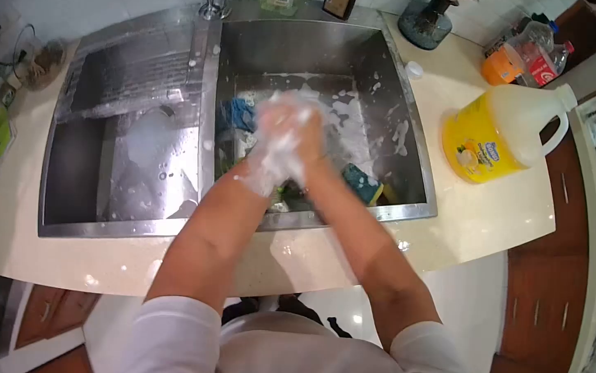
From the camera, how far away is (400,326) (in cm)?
26.7

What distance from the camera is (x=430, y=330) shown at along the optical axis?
210 millimetres

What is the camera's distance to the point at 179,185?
22.06 inches

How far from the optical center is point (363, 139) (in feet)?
2.075

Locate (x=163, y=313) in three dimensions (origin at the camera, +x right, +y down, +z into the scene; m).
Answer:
(-0.103, 0.096, 0.157)

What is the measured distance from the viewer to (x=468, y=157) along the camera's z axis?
37.5 cm

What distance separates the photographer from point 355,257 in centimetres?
31.2

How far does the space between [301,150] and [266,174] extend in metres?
0.053

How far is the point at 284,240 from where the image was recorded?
1.211 ft

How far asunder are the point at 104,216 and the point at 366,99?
2.436 ft

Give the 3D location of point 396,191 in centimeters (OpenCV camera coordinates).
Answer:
(23.1, 0.9, 56.3)

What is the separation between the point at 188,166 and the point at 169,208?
11.2cm

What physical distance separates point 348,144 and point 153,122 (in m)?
0.512

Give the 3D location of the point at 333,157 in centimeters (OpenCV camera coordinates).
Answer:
(8.6, -7.1, 61.4)

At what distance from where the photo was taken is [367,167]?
616 millimetres

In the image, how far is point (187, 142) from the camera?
585 millimetres
